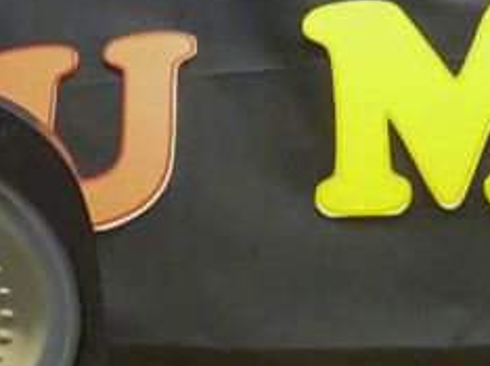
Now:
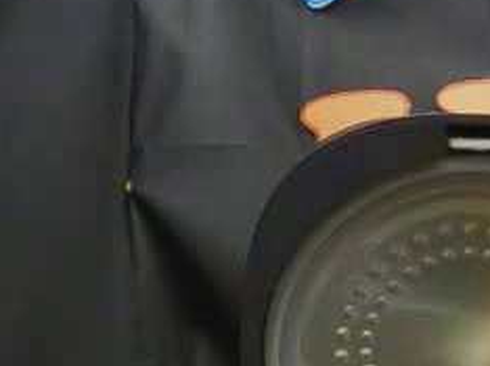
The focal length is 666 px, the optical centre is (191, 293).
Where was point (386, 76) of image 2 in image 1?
[60, 31]
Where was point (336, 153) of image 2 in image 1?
out of view
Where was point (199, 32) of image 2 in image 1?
out of view
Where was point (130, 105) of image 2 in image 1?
out of view
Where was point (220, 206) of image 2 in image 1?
out of view
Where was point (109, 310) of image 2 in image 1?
out of view
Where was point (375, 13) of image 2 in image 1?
out of view
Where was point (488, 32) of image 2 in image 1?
out of view
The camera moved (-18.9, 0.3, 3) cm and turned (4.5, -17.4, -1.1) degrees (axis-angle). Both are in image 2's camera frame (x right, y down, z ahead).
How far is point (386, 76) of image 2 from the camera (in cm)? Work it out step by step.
In image 1: (60, 31)
Lens distortion: too large to triangulate
Depth ≈ 88.1 cm
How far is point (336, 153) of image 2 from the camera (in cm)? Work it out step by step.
In image 1: out of view, so can't triangulate
Depth ≈ 27.5 cm
